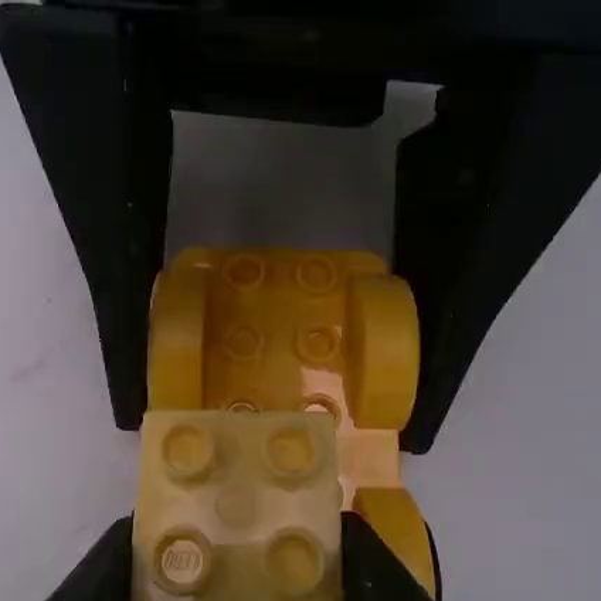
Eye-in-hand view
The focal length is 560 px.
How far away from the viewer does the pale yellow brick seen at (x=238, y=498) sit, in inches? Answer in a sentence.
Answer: From the viewpoint of this photo, the pale yellow brick seen at (x=238, y=498) is 3.4 in away.
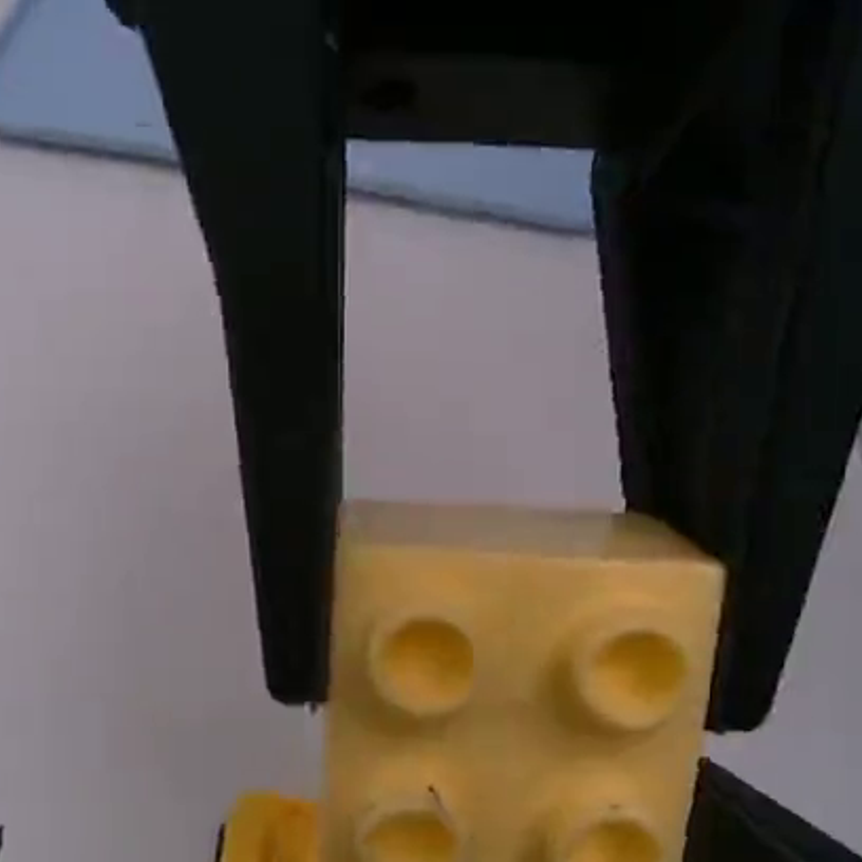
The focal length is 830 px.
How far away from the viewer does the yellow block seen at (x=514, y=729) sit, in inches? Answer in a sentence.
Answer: From the viewpoint of this photo, the yellow block seen at (x=514, y=729) is 2.6 in away.
